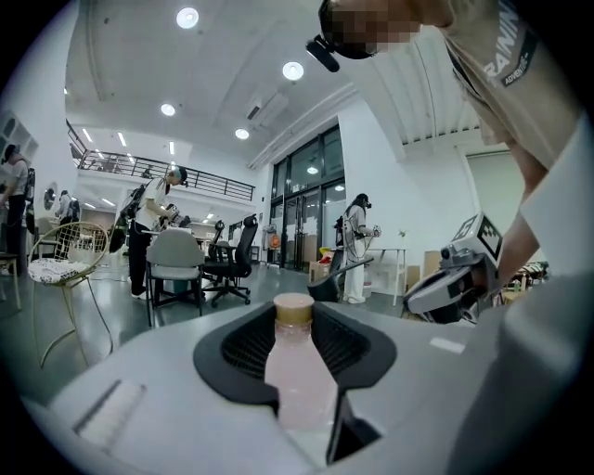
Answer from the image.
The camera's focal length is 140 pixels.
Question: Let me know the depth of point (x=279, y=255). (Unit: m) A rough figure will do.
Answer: 5.12 metres

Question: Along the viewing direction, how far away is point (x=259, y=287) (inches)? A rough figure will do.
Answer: 93 inches

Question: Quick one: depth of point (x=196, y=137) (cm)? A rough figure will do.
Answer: 448 centimetres

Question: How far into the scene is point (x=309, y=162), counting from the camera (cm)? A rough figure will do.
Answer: 463 centimetres

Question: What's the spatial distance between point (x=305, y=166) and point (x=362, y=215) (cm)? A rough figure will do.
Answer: 382 centimetres

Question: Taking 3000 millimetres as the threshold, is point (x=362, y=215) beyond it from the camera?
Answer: nope

